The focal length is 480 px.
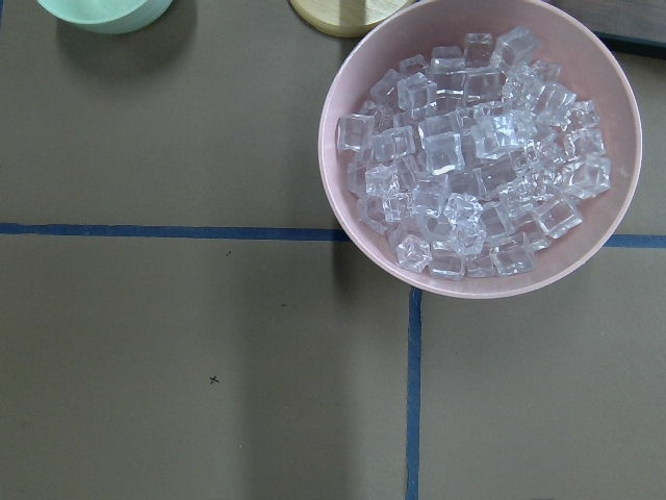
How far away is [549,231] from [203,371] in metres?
0.297

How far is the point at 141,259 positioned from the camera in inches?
16.71

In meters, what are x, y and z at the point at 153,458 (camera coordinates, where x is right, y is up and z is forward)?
(-0.153, -0.179, 0.408)

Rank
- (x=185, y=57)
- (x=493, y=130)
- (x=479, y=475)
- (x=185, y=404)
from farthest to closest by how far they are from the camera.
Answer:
(x=185, y=57)
(x=185, y=404)
(x=479, y=475)
(x=493, y=130)

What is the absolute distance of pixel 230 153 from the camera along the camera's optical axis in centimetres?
42.5

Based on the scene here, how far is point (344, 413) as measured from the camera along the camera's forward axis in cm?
39.7

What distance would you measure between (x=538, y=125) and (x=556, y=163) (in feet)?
0.095

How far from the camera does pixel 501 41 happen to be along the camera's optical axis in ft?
1.096

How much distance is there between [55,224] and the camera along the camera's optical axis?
435 mm

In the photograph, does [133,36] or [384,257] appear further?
[133,36]

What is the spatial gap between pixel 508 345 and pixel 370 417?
0.126 metres

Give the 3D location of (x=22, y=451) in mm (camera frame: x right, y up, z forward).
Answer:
(-273, -178, 419)

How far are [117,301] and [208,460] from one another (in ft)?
0.519

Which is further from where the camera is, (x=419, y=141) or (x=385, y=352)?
(x=385, y=352)

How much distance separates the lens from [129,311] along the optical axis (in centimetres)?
42.1

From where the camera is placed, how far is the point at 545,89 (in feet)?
1.098

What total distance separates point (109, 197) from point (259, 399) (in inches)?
8.79

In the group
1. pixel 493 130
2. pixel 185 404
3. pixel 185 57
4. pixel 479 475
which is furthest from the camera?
pixel 185 57

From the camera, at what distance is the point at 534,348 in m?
0.387

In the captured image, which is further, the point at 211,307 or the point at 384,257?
the point at 211,307

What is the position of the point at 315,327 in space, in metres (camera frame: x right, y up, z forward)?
(-0.015, -0.067, 0.405)

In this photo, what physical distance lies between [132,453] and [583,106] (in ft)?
1.466

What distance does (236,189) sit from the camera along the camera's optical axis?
42.2 centimetres
